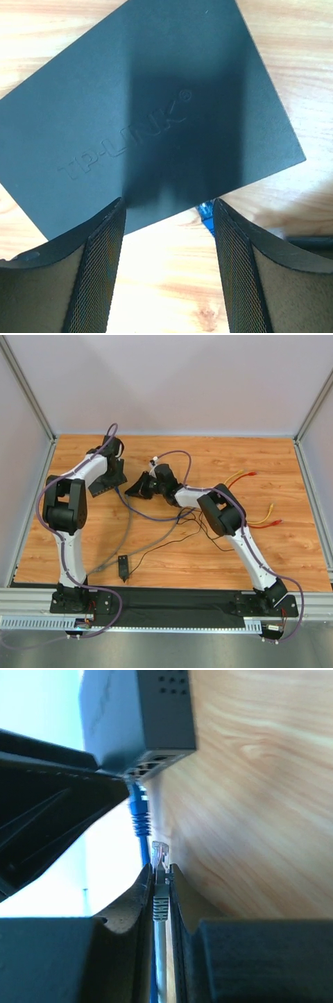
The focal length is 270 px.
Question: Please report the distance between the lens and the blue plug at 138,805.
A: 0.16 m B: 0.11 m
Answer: A

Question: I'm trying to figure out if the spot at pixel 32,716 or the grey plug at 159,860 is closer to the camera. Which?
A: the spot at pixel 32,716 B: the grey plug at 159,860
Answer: B

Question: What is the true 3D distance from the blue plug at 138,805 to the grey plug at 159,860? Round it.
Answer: 0.04 m.

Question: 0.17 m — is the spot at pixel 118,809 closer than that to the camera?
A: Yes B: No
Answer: B

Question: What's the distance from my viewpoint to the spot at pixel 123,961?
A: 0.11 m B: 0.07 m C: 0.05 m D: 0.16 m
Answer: C

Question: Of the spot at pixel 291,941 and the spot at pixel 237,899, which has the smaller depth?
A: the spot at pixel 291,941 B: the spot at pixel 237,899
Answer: A

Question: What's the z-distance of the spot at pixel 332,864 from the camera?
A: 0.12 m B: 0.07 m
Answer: B

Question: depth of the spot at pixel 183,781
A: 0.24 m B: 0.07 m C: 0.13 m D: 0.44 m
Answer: C

